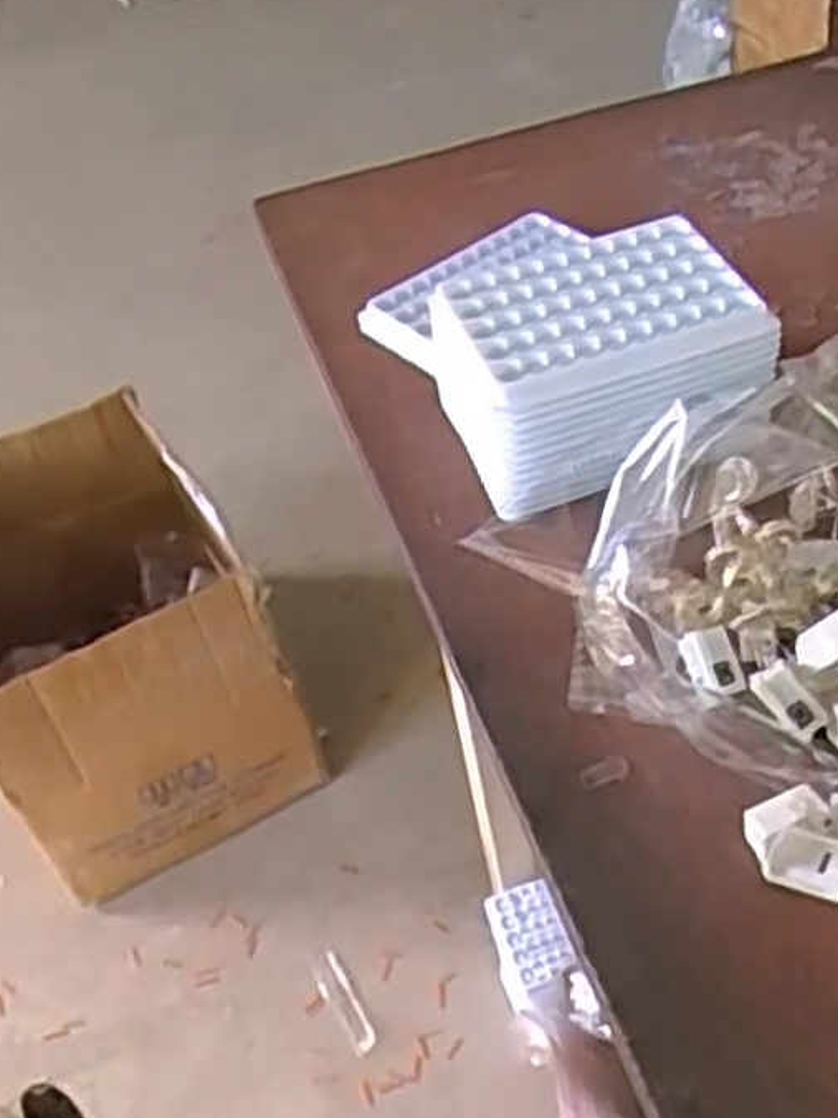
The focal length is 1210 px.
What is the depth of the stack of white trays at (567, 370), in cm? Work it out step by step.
Endpoints: (447, 421), (714, 245)
Physical span ≈ 15.0 cm
Span in pixels = √((714 - 447)² + (421 - 245)²) = 320 px
Distance = focal length · physical span / span in pixels = 1210 · 15.0 / 320 = 56.7 cm
